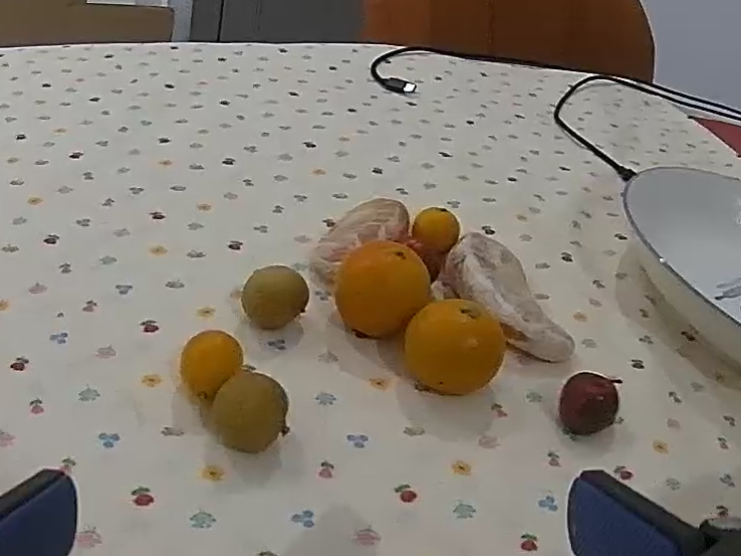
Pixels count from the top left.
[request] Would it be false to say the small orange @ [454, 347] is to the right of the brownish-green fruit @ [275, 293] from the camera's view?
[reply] no
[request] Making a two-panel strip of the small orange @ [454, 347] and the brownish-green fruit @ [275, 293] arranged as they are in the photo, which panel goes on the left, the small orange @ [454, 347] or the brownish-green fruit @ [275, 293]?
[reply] the brownish-green fruit
